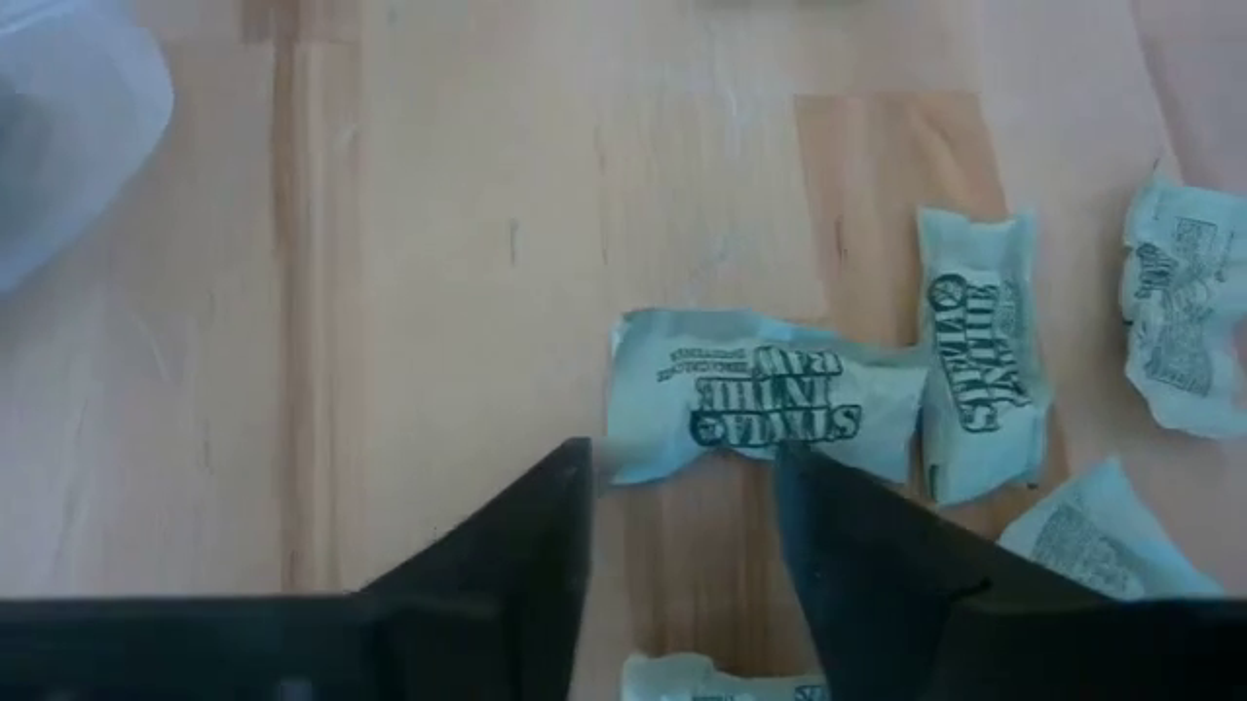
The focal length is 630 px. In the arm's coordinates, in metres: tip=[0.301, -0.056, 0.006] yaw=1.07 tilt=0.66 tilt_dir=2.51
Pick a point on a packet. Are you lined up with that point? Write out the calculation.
Packet: pixel (768, 398)
Spot straight below the gripper: (687, 466)
Offset right in the picture ≈ 0.014 m
Offset up in the picture ≈ 0.011 m
Picture right, in the arm's axes = (cos(yaw), sin(yaw)) = (cos(1.07), sin(1.07)) = (0.480, 0.877)
Picture up, in the arm's axes = (-sin(yaw), cos(yaw)) = (-0.877, 0.480)
Move = offset right × picture right + offset up × picture up = 0.014 × (0.480, 0.877) + 0.011 × (-0.877, 0.480) = (-0.003, 0.018) m
Goal = tip + move = (0.301, -0.056) + (-0.003, 0.018) = (0.298, -0.038) m
Distance to move = √((-0.003)² + 0.018²) = 0.018 m
Lined up (within 0.02 m)? 0.018 < 0.02, so yes
